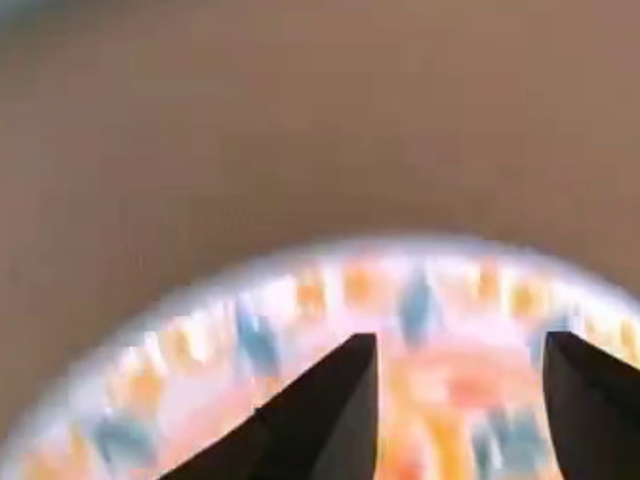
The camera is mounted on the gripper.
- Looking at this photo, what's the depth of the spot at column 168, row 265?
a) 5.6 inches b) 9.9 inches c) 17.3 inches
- a
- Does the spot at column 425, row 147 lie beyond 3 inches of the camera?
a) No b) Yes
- b
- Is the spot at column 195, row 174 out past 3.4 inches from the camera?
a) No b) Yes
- b
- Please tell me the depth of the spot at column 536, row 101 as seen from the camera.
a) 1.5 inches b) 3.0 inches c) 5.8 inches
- c
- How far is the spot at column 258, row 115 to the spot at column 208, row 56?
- 0.6 inches.
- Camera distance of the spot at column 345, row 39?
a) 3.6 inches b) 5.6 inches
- b
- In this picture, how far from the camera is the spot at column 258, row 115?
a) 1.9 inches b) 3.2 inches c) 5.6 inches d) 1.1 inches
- c
